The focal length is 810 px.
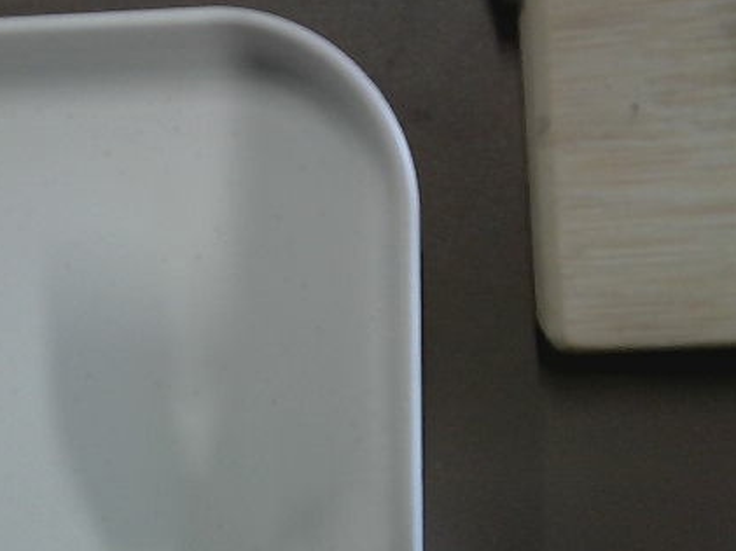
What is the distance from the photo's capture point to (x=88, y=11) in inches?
5.73

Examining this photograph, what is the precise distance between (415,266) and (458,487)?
4.3cm

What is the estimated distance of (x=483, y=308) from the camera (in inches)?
5.83

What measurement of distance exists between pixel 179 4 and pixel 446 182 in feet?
0.193

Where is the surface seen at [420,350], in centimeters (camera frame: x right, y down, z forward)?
(1.0, 1.4, 15.0)

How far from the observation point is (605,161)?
0.131 m

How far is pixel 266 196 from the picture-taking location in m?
0.148

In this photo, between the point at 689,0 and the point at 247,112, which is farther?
the point at 247,112

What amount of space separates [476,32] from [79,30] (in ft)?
0.236

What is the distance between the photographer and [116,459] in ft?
0.515

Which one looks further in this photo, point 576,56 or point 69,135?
point 69,135

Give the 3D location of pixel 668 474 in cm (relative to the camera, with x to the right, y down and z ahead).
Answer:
(5.4, 3.6, 15.0)

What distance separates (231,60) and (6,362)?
0.074 meters

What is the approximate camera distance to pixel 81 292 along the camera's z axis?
0.502 ft

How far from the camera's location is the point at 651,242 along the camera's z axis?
132 millimetres

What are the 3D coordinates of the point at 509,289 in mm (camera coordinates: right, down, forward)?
(25, 2, 147)

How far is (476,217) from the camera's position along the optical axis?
145 millimetres

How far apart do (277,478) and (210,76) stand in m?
0.076

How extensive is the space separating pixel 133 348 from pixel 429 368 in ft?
0.184

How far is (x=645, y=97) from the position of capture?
12.9 centimetres
